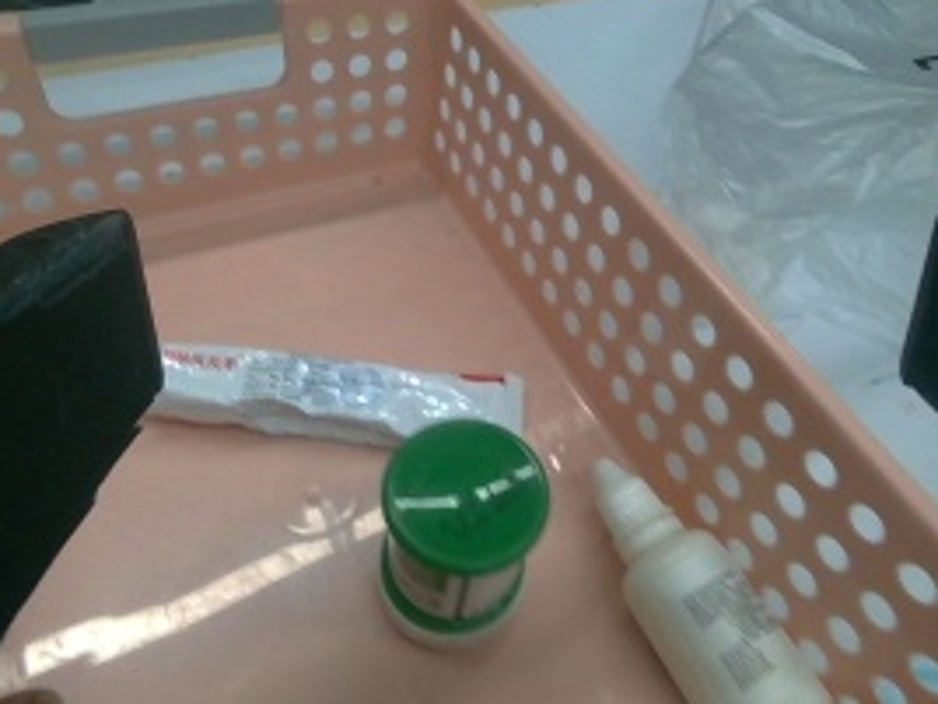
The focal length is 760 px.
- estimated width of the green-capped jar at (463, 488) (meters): 0.034
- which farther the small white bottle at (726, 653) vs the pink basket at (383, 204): pink basket
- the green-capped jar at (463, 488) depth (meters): 0.176
